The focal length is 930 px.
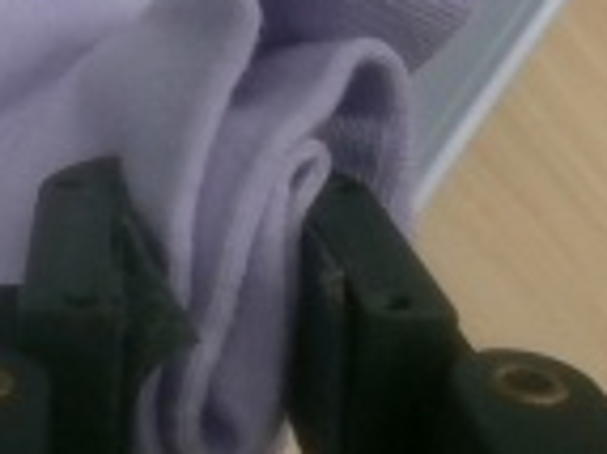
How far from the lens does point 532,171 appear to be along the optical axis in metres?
0.246

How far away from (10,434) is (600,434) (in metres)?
0.040

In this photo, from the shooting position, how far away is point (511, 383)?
0.239 ft

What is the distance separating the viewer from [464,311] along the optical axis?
0.769 ft

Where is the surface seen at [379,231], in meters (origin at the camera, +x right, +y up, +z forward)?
(0.007, 0.000, 0.088)

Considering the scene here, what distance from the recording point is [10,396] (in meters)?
0.064

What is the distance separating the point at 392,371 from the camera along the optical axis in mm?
76

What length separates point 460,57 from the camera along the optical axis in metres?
0.147

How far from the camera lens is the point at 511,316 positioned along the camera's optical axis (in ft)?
0.792

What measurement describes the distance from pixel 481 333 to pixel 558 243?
0.107ft

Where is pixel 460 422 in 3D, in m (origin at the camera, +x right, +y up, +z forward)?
(0.011, -0.014, 0.070)

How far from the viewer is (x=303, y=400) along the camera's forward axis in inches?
3.39

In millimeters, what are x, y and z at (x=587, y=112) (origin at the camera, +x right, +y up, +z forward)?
(71, 30, 256)

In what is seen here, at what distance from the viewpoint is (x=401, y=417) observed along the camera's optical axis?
0.077 metres
